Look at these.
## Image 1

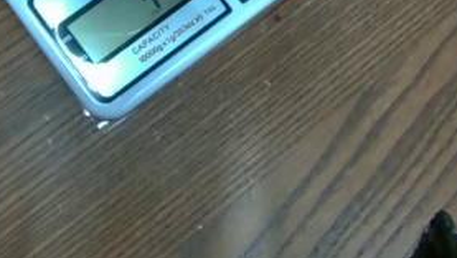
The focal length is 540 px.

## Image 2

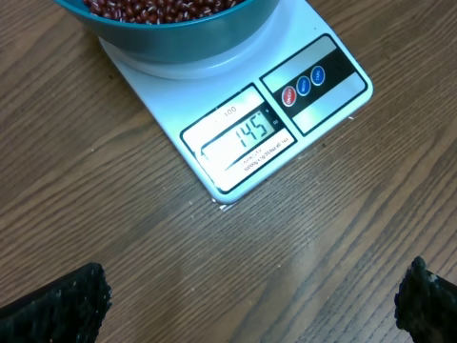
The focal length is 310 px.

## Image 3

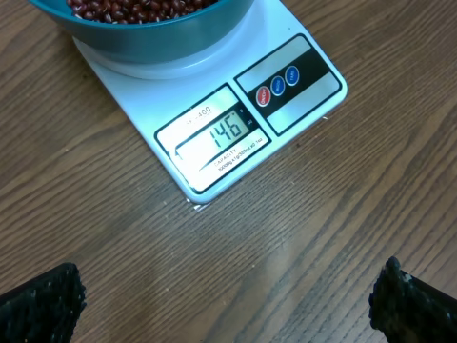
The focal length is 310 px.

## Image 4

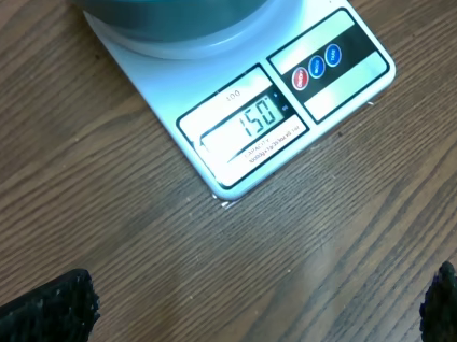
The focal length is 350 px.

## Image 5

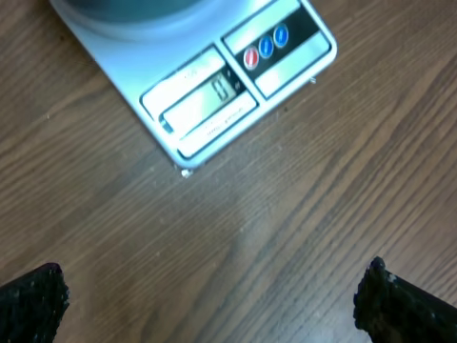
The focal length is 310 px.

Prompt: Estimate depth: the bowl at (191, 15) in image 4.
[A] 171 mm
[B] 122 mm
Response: [A]

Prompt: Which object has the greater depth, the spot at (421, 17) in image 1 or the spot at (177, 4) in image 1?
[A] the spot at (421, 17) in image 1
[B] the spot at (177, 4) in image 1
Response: [A]

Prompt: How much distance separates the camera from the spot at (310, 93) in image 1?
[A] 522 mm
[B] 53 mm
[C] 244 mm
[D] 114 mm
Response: [C]

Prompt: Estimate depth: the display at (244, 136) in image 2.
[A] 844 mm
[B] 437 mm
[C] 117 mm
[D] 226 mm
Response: [D]

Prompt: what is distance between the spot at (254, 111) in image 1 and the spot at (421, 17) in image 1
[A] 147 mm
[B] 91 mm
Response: [B]

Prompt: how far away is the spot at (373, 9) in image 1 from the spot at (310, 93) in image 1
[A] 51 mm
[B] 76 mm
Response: [A]

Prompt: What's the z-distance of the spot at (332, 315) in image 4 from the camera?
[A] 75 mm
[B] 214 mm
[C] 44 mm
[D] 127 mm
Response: [B]

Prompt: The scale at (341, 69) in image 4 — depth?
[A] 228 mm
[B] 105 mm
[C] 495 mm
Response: [A]

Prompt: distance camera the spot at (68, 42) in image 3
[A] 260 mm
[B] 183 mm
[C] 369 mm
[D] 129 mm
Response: [A]

